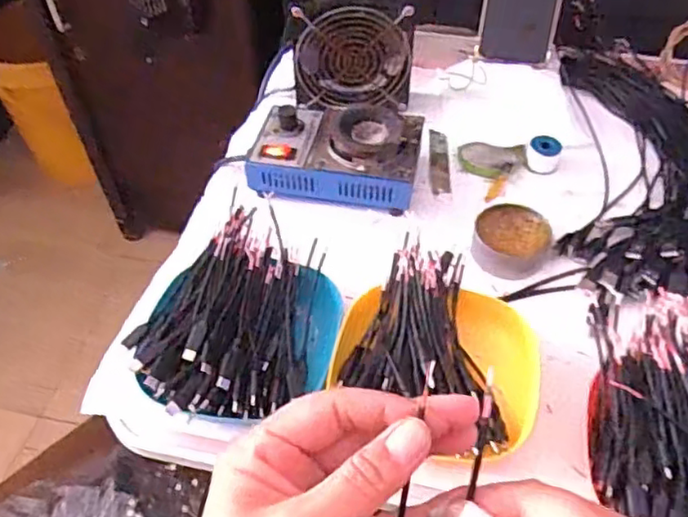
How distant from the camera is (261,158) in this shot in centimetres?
57.2

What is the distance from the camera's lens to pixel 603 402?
0.414 m

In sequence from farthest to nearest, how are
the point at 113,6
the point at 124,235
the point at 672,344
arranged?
the point at 124,235 > the point at 113,6 > the point at 672,344

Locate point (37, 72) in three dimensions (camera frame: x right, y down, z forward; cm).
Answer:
(-56.0, -34.0, 119.5)

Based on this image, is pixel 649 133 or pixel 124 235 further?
pixel 124 235

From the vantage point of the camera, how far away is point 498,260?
0.530 meters

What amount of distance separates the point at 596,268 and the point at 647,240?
2.06 inches

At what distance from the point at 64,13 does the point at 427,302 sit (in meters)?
0.760

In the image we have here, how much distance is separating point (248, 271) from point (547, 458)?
0.824 ft

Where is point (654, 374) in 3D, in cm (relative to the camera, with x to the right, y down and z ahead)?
(20.2, 7.5, 41.3)

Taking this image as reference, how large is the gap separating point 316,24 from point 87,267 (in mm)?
792

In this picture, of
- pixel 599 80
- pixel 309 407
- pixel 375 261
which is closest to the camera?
pixel 309 407

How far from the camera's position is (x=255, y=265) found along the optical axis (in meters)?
0.491

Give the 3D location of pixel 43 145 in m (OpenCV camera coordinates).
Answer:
(-0.595, -0.224, 1.287)

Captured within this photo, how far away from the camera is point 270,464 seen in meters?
0.241

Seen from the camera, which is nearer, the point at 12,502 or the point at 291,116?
the point at 291,116

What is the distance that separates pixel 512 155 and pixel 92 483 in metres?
0.600

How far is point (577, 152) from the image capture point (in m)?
0.617

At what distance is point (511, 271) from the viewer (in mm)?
527

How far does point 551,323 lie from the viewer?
1.615 feet

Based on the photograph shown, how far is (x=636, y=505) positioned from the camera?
36.0 centimetres

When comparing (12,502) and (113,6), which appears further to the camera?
(113,6)

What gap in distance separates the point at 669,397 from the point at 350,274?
0.236 metres
